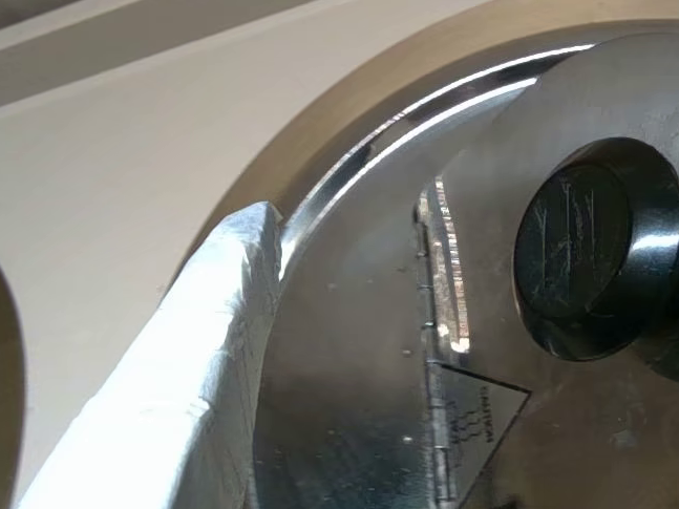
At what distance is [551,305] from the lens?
0.11m

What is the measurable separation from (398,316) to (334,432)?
3.6cm

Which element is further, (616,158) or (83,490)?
(616,158)

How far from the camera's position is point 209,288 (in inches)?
3.53

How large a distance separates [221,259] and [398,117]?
5.53 inches

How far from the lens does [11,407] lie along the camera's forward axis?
233 mm

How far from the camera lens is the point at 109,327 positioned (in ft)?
0.76

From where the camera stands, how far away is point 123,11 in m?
0.28

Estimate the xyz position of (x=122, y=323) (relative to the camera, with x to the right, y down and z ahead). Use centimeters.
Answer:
(-7.0, 2.3, 23.3)

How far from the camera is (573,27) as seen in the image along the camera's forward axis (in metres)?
0.21

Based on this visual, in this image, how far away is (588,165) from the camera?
11.1cm

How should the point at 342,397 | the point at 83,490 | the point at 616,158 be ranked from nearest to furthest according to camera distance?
the point at 83,490
the point at 616,158
the point at 342,397

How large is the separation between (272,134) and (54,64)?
0.12 meters

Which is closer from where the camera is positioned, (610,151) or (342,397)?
(610,151)

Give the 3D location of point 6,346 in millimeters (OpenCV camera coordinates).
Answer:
(-112, 31, 246)

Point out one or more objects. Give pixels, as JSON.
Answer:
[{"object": "black knob", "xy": [598, 260]}]

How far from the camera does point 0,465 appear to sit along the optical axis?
22.3 cm
